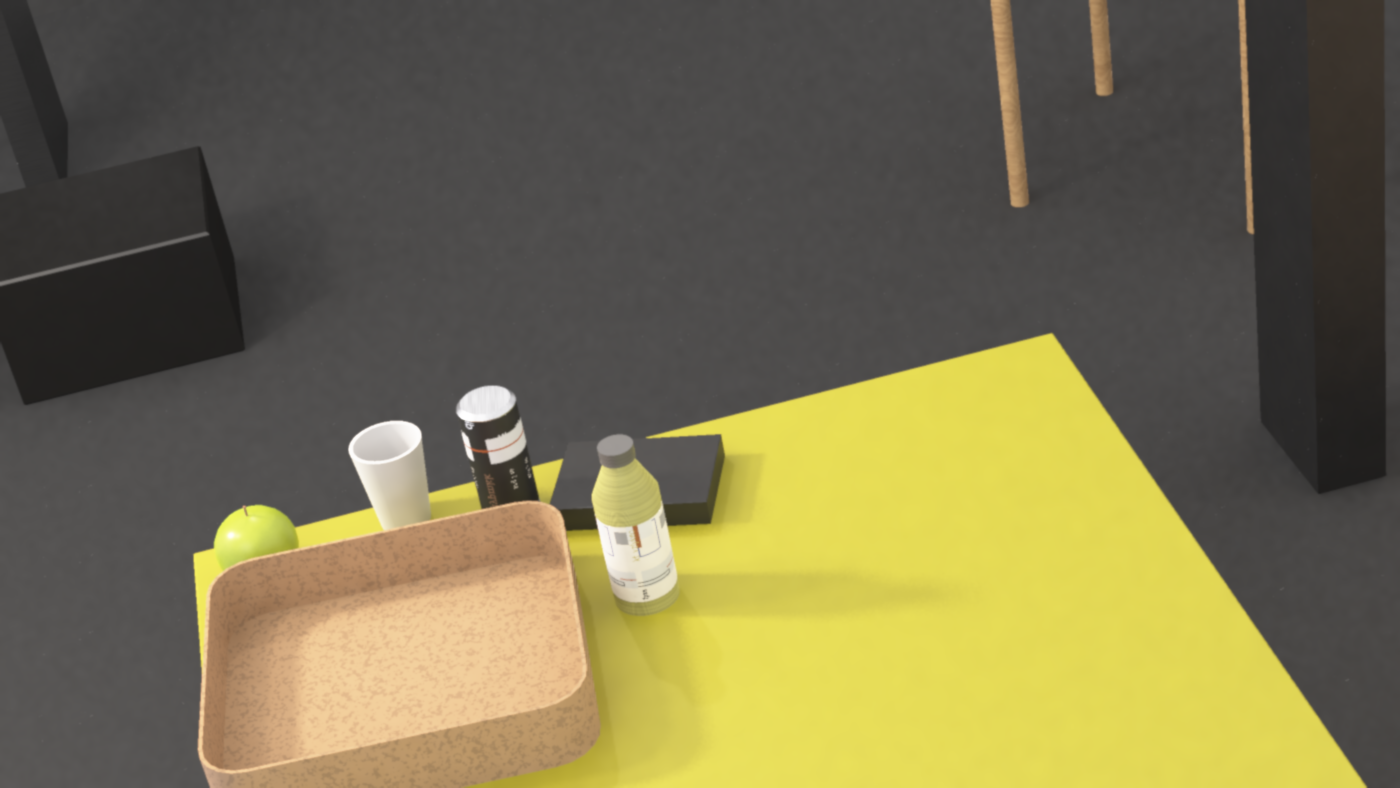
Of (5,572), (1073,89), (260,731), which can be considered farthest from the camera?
(1073,89)

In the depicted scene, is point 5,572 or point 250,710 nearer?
point 250,710

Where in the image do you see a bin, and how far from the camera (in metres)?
[400,658], 2.056 metres

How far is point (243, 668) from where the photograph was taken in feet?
6.82

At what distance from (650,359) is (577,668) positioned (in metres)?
1.60

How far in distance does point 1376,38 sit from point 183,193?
190.2cm

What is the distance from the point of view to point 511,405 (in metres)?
2.12

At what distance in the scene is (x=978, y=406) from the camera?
7.344ft

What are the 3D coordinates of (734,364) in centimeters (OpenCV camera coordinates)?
(5.0, -4.3, 353.9)

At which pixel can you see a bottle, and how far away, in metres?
[633, 531], 2.008 metres

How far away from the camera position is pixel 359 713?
6.571 ft

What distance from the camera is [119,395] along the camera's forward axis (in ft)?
12.28

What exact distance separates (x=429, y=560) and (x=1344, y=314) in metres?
1.31

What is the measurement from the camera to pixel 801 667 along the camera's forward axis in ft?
6.46

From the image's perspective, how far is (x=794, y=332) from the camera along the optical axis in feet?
11.77

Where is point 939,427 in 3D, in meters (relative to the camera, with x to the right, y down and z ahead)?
(0.219, 0.031, 2.220)

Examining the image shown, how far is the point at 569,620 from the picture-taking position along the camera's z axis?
6.767 feet

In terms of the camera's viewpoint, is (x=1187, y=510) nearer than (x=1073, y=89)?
Yes

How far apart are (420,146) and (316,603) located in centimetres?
225.6
